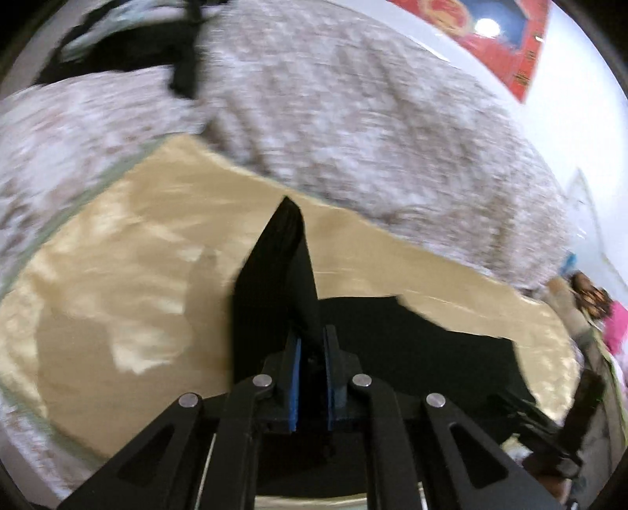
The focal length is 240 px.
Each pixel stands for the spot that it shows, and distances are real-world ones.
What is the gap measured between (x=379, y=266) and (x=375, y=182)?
8.39 inches

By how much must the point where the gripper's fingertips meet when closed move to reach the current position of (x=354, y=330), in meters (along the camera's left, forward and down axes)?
(-0.048, 0.117, 0.031)

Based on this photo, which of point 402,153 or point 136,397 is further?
point 402,153

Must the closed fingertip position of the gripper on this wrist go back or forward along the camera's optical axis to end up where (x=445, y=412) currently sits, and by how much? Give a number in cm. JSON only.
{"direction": "back", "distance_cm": 7.4}

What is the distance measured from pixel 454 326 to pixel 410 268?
137 millimetres

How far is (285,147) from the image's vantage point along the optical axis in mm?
436

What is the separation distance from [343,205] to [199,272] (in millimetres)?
355

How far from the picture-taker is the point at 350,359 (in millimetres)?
92

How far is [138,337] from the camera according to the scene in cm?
14.8

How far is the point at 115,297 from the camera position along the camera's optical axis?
156 mm

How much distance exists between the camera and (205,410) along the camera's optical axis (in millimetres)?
64

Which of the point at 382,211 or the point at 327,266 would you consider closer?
the point at 327,266

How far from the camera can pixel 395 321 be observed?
27.9 centimetres

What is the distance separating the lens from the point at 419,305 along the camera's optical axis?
34.5cm

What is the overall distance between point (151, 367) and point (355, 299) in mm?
228

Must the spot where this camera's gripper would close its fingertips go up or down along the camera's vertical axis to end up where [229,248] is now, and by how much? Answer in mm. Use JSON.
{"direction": "up", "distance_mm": 58}

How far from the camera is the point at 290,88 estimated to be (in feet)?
1.252

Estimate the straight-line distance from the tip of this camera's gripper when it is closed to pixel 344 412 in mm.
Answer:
67

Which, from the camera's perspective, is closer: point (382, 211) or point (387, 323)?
point (387, 323)

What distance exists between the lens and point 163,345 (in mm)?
157

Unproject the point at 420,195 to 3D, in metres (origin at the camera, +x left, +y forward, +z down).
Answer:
(-0.255, 0.494, -0.168)

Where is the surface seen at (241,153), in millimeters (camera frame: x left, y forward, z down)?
(138, 431, -233)

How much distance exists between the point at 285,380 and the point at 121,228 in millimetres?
246

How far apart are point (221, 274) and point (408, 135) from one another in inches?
18.73

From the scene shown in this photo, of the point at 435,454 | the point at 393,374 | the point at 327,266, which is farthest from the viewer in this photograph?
the point at 327,266

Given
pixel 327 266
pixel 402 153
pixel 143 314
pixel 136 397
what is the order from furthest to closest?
pixel 402 153 → pixel 327 266 → pixel 143 314 → pixel 136 397

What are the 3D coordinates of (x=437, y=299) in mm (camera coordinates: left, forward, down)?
(-225, 380, 54)
